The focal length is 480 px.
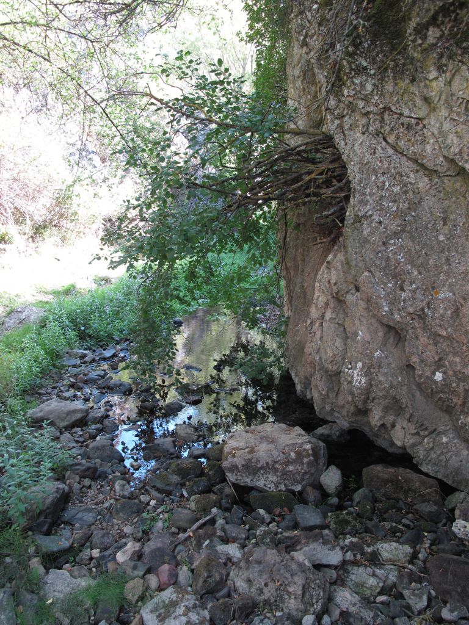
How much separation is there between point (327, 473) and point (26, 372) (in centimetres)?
413

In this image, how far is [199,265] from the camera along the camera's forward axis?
535 cm

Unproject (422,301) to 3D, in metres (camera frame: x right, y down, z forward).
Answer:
(1.48, -0.09, 3.77)

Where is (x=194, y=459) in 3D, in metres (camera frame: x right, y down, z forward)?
(-0.40, 1.49, 4.84)

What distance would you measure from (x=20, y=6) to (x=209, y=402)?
22.1 ft

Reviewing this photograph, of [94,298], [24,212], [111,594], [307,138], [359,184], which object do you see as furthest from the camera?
[24,212]

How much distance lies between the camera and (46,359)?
23.2ft

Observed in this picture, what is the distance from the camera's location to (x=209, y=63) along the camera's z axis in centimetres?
403

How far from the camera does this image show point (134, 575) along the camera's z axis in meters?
3.27

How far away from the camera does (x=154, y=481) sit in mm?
4488

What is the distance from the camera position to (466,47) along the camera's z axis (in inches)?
128

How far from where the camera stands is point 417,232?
3730 millimetres

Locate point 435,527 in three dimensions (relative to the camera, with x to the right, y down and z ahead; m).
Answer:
(1.56, 1.67, 3.72)

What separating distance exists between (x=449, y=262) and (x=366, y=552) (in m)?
2.20

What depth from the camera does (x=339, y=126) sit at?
4219 millimetres

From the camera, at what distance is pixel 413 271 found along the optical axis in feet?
12.4

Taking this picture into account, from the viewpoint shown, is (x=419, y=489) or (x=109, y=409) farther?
(x=109, y=409)

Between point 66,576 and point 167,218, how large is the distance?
303 centimetres

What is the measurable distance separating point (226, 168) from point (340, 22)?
1.59 m

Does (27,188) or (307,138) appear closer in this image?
(307,138)

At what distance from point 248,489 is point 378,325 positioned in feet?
6.26

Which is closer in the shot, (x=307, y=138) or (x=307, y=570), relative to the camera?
(x=307, y=570)

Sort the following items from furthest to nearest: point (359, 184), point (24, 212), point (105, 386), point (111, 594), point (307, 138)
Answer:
point (24, 212)
point (105, 386)
point (307, 138)
point (359, 184)
point (111, 594)
